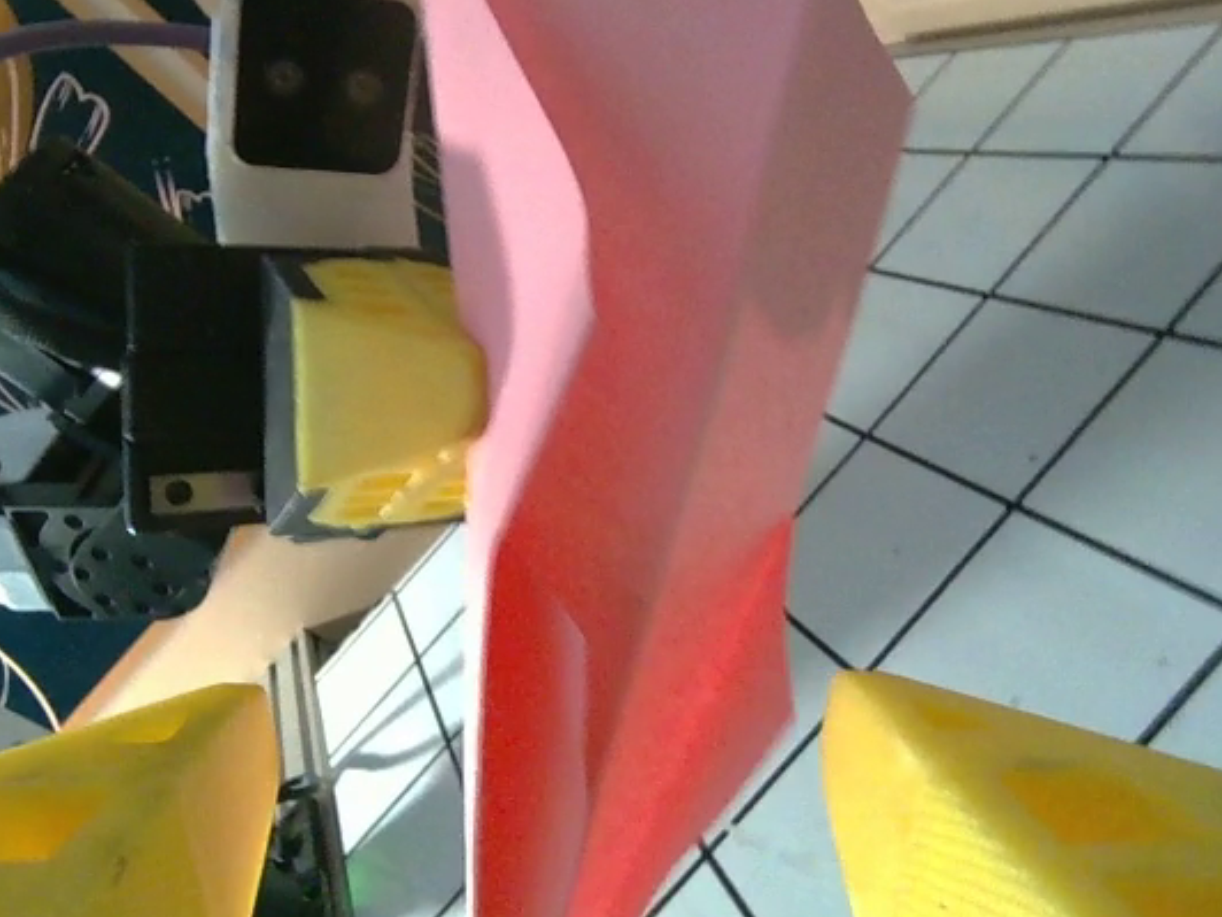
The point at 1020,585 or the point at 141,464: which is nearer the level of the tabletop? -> point at 1020,585
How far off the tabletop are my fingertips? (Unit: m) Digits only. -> 0.270
